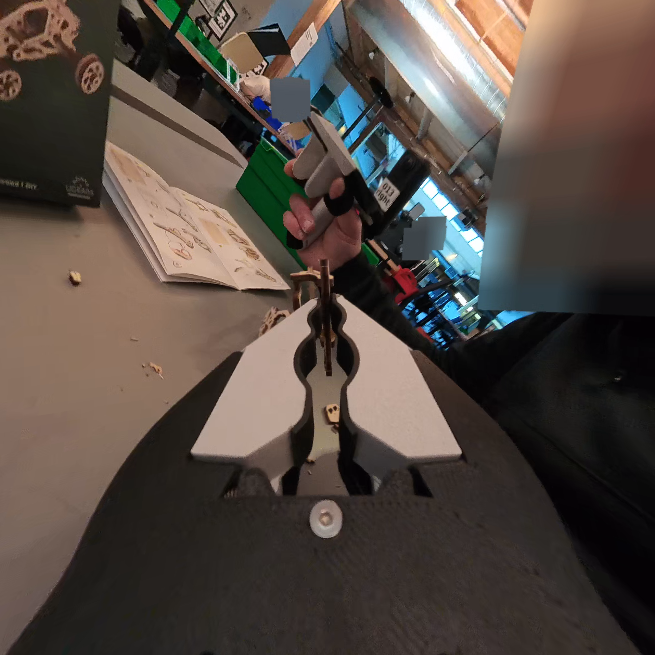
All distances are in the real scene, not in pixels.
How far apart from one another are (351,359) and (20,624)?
12.3 cm

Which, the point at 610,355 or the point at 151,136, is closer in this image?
the point at 610,355

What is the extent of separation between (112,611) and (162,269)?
22.3 cm

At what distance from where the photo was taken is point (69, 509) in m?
0.101

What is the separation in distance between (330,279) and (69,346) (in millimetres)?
133

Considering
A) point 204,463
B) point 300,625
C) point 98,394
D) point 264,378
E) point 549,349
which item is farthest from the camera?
point 549,349

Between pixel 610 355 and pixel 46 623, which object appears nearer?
pixel 46 623

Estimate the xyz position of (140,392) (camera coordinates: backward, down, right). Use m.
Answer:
(-0.147, 0.035, -0.100)

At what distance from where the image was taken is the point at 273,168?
498mm

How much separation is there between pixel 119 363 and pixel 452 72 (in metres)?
4.948

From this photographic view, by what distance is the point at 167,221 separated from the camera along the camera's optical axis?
0.252m

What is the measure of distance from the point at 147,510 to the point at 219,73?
2.935m

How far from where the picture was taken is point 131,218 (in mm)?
230

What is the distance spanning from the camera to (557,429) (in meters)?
0.242

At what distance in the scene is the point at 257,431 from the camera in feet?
0.225

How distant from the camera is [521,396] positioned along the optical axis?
29.0 cm

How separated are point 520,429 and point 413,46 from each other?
198.88 inches

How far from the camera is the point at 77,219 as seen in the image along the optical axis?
7.56 inches

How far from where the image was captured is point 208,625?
0.125 feet

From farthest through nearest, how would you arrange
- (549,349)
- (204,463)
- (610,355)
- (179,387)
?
(549,349)
(610,355)
(179,387)
(204,463)

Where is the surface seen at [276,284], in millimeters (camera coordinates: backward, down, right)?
(-352, -55, -66)

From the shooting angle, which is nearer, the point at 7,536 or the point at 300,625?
the point at 300,625

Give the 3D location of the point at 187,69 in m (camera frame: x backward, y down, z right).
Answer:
(-1.990, -1.861, -1.013)
